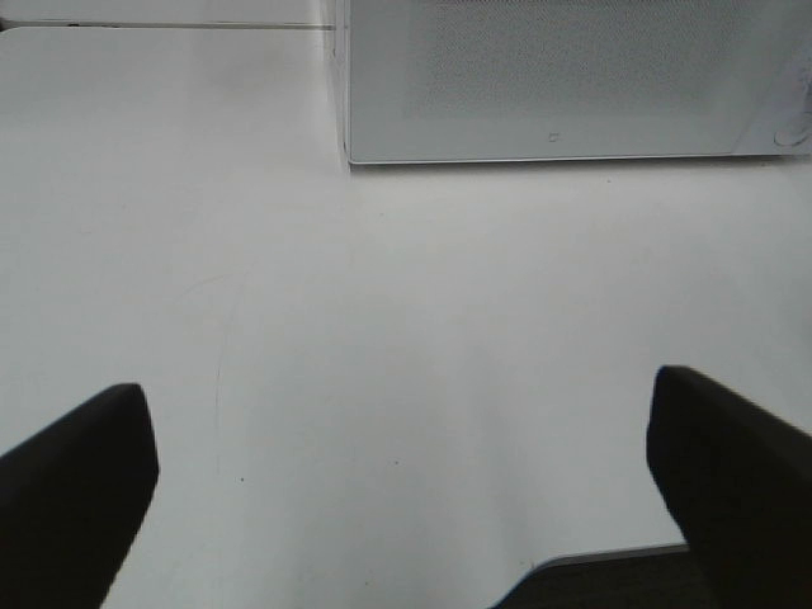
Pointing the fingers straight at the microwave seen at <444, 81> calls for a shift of 1.4 in to the right and 1.7 in up.
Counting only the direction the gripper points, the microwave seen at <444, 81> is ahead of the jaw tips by 15.4 in.
